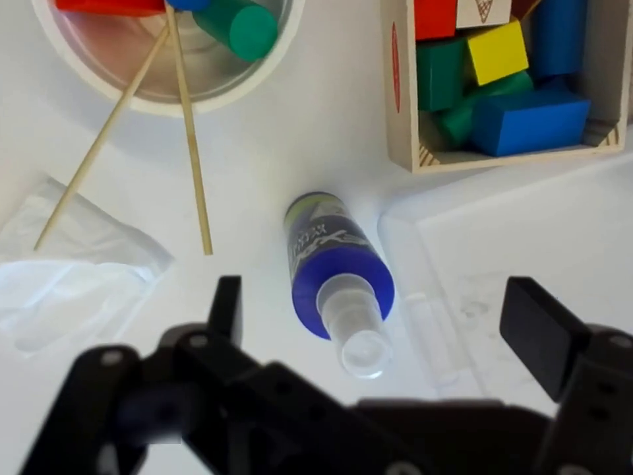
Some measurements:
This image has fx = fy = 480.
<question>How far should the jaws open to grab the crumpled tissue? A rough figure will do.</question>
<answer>About 11 cm</answer>
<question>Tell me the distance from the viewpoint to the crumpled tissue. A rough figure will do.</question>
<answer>About 35 cm</answer>
